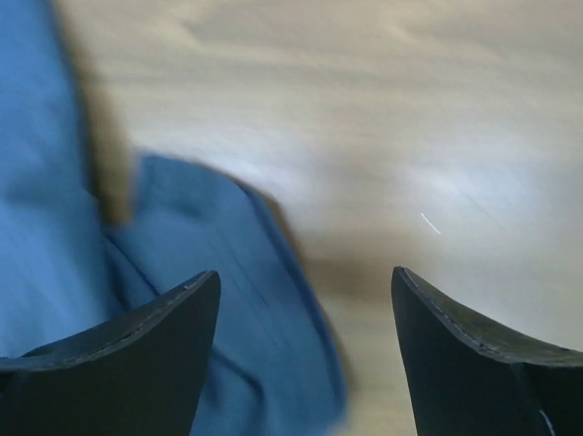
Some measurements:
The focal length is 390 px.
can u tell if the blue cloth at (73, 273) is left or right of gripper left
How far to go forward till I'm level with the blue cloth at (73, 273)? 0.025 m from the fingertips.
